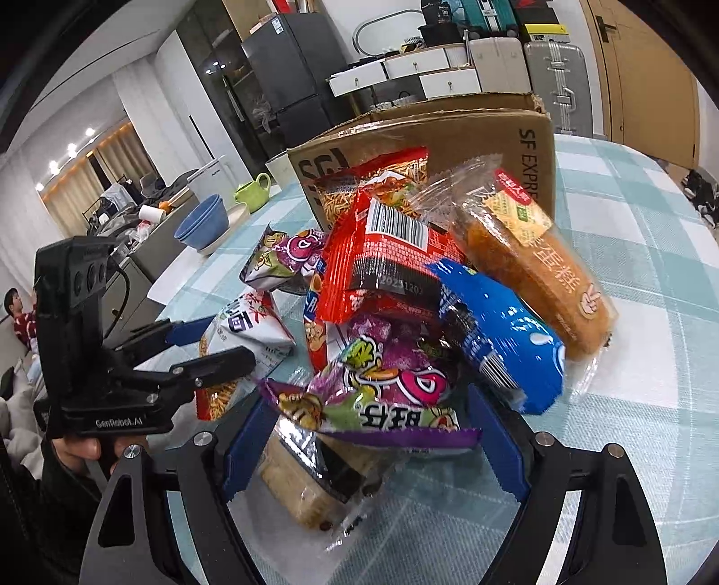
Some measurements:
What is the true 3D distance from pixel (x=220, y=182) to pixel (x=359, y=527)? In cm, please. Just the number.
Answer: 108.3
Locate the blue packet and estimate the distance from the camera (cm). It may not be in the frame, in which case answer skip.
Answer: (x=503, y=341), 9.0 cm
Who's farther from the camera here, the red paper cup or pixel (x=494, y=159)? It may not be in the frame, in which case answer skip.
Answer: skip
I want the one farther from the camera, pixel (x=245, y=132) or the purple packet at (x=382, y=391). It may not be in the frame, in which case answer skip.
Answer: pixel (x=245, y=132)
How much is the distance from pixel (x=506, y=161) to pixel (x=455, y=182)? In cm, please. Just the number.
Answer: 4.1
